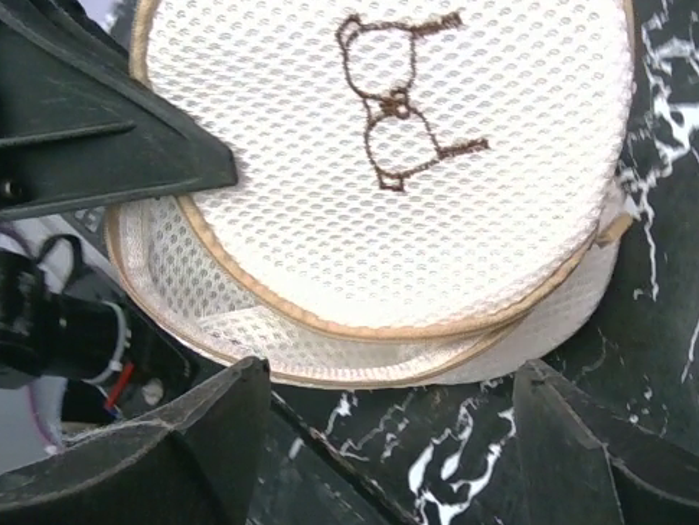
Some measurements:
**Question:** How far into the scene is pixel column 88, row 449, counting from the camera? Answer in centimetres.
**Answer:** I'd estimate 9.2 centimetres.

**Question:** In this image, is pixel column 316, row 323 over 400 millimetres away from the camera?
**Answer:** no

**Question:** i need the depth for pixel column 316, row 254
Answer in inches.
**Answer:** Roughly 8.5 inches.

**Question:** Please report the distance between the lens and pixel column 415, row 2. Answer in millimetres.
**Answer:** I'd say 186 millimetres.

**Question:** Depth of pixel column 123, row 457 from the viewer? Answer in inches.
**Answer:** Looks like 3.4 inches.

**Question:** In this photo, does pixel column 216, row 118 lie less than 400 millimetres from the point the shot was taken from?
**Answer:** yes

